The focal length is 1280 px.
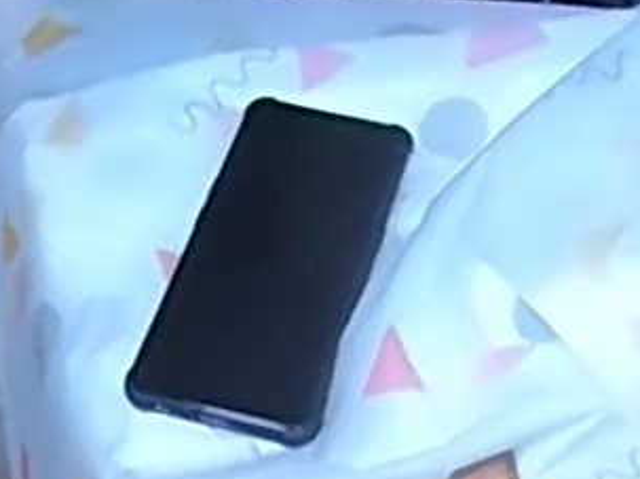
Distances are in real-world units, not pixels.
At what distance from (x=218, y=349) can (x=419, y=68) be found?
0.168m

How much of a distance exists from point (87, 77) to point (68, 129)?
0.112 ft

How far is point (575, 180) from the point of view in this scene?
1.682 ft

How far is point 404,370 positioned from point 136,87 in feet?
0.660

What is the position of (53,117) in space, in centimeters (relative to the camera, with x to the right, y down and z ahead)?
(-12.0, -5.6, 58.6)

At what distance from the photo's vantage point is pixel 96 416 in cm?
48.4

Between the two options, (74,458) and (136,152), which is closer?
(74,458)

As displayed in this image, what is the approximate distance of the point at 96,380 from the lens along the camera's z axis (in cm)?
49.3

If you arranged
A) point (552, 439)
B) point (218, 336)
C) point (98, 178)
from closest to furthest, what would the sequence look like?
point (552, 439) → point (218, 336) → point (98, 178)

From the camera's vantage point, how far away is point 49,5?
62.0 cm

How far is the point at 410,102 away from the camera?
57.1cm

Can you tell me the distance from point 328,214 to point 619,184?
120 mm

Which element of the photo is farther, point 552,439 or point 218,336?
point 218,336

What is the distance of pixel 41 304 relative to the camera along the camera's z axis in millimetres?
540

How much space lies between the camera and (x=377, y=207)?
1.762ft

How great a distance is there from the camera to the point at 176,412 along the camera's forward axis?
1.593ft

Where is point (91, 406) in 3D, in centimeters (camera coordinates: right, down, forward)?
(-8.6, 6.3, 48.7)

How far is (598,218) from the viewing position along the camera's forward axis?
0.516 metres

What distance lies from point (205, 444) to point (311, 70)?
7.48 inches

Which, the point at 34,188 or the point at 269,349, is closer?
the point at 269,349

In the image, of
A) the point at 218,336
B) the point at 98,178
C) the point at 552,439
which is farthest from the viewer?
the point at 98,178

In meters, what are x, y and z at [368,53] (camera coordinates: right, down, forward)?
(0.023, -0.086, 0.592)

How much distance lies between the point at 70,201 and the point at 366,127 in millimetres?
132
